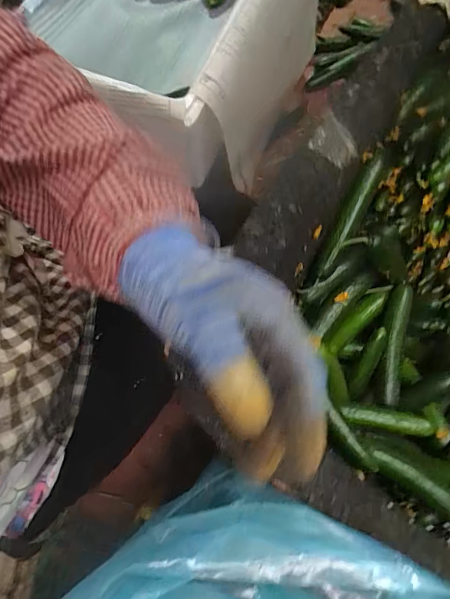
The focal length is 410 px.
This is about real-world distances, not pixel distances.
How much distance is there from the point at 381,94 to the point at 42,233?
0.469 metres

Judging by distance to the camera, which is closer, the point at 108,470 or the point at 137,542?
the point at 137,542

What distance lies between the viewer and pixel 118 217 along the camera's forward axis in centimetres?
23.4

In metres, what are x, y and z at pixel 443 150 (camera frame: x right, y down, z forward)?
(0.281, -0.191, 0.527)

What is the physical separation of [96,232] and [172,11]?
0.458 metres

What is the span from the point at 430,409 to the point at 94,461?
0.463 m

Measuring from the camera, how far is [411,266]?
66.6cm

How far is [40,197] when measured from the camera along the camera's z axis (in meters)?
0.280

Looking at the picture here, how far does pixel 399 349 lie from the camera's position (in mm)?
649

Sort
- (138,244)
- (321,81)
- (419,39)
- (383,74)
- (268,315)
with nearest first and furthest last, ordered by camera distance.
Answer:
(268,315), (138,244), (419,39), (383,74), (321,81)

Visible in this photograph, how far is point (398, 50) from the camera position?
44.3 centimetres

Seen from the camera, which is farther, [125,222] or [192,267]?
[125,222]

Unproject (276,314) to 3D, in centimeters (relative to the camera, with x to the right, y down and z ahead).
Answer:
(2.6, 0.8, 20.3)

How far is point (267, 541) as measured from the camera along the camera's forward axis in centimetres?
24.5

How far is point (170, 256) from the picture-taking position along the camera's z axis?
0.718 feet

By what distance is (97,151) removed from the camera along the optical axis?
24.8 cm

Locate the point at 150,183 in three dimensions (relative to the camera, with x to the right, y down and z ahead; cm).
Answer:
(-4.6, -7.1, 25.1)

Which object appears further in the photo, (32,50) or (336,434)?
(336,434)

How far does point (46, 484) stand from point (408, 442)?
47.8 cm

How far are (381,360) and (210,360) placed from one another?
18.95 inches

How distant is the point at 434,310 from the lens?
0.665m

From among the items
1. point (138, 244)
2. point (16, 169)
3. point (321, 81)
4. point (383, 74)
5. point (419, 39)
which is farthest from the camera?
point (321, 81)

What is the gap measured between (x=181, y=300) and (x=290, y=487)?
16.9 cm
